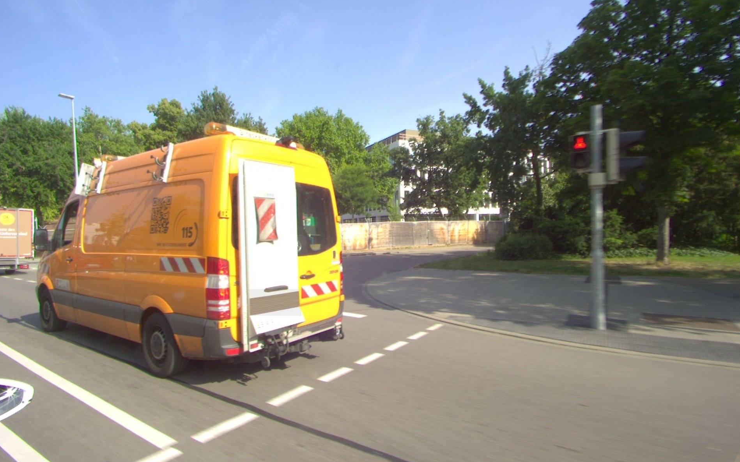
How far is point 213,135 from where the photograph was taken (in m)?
3.95

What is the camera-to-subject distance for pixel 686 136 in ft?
40.2

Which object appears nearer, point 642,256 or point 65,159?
point 642,256

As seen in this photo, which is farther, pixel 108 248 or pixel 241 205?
pixel 108 248

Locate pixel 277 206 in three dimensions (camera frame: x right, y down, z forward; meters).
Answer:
(-0.92, -0.24, 3.81)

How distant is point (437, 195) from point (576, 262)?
2082cm

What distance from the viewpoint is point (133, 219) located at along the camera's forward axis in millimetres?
4654

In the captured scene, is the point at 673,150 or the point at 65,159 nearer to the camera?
the point at 673,150

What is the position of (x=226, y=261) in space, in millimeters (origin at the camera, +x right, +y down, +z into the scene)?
(-1289, 269, 3450)

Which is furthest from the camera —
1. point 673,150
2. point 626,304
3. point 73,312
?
point 673,150

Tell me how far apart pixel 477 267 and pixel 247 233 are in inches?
566

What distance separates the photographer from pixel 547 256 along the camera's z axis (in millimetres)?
17732

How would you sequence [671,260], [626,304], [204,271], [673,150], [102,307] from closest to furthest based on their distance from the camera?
[204,271] < [102,307] < [626,304] < [673,150] < [671,260]

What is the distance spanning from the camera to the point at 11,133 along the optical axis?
4329 cm

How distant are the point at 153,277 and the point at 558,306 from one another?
733 centimetres

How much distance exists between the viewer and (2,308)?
27.5 feet

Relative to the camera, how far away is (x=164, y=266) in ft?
13.5

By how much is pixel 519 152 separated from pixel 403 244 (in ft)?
53.8

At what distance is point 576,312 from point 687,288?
15.1 ft

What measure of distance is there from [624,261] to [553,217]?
5643 mm

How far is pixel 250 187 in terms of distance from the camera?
358 cm

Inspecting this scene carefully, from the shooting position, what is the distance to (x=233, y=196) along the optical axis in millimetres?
3651

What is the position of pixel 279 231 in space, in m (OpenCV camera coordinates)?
(-0.91, 0.01, 3.84)
